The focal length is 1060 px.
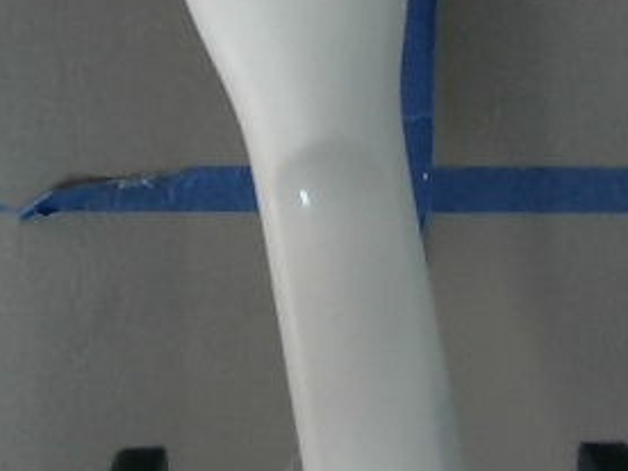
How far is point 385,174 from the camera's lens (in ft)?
0.511

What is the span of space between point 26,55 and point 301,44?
3.07 inches

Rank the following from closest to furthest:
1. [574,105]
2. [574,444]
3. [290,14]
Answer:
1. [290,14]
2. [574,105]
3. [574,444]

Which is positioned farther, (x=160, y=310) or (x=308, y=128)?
(x=160, y=310)

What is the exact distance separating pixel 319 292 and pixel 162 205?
66 mm

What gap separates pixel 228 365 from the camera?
22.8 cm

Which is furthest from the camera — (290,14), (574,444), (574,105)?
(574,444)

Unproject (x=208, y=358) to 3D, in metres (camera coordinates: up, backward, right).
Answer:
(-0.026, -0.227, -0.022)

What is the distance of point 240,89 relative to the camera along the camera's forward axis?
155 mm

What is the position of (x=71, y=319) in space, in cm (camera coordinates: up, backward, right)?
(-1.7, -22.3, -5.1)

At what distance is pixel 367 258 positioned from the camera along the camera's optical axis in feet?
0.514

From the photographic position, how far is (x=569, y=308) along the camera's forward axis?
0.225m

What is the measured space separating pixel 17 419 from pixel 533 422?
0.111 m

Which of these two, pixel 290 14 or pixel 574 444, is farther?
pixel 574 444

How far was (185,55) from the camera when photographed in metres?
0.204

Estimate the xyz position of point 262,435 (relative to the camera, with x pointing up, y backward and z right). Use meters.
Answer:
(-0.043, -0.234, -0.011)

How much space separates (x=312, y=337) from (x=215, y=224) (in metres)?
0.062

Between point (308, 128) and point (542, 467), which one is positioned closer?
point (308, 128)

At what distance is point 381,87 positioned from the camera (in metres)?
0.153

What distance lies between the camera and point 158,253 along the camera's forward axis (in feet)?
0.717

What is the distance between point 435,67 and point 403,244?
59 millimetres

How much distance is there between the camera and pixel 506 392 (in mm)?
232
